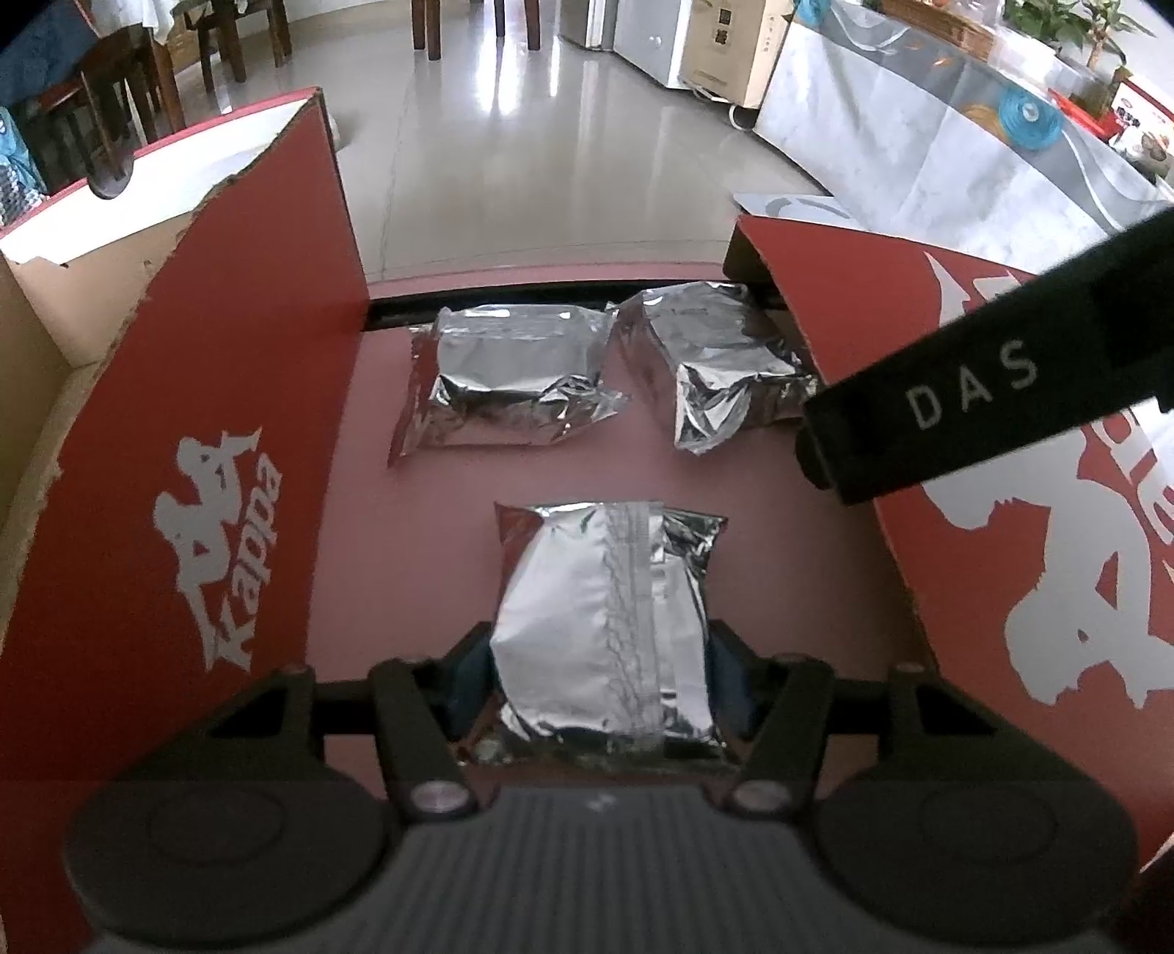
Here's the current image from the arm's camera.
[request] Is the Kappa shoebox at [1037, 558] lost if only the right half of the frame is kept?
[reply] no
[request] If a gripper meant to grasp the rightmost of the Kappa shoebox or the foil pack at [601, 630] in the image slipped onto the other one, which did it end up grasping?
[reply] the foil pack
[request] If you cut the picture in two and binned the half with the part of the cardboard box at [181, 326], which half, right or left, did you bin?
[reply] left
